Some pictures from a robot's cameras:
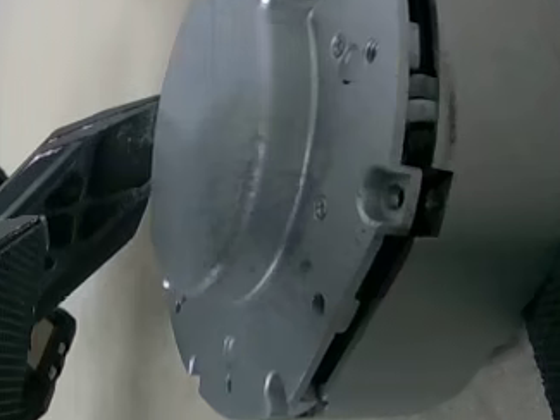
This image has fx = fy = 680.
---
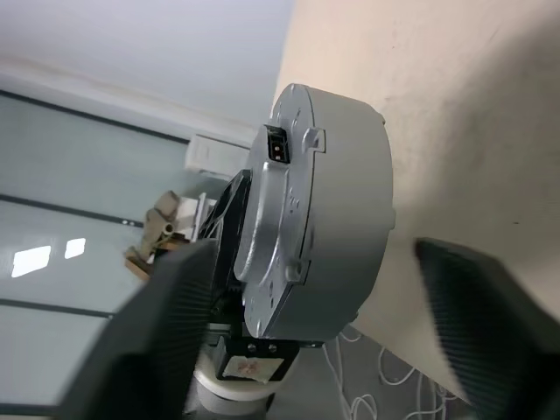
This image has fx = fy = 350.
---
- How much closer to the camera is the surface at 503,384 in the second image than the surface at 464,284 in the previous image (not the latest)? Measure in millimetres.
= 23
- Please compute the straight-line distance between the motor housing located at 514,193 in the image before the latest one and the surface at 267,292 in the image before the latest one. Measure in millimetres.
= 39
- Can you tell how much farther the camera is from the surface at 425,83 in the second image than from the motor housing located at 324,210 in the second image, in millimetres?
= 127
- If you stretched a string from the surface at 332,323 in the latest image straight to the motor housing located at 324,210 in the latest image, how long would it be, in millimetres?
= 36
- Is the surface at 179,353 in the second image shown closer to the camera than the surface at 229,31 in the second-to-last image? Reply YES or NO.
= YES.
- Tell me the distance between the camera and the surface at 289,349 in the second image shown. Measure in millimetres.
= 182
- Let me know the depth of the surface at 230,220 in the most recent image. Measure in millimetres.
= 152
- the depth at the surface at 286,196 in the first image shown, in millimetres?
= 96
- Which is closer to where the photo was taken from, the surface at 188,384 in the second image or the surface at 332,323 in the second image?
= surface at 188,384 in the second image
